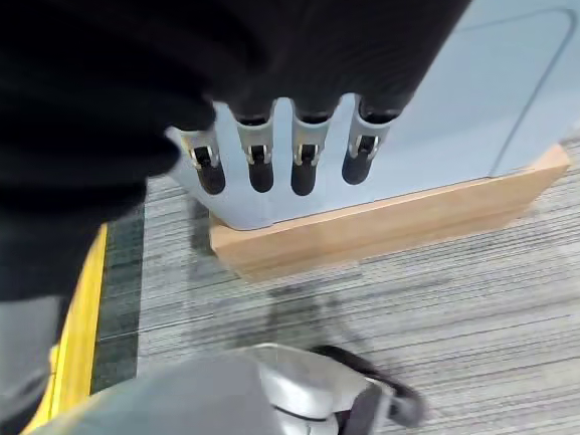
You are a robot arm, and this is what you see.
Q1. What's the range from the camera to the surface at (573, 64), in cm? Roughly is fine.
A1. approx. 24 centimeters

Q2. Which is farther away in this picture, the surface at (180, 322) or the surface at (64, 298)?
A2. the surface at (180, 322)

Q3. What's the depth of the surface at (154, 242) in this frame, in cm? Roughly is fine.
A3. approx. 68 centimeters

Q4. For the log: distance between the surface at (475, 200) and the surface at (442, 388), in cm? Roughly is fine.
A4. approx. 30 centimeters

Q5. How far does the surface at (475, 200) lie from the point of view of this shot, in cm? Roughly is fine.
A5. approx. 51 centimeters

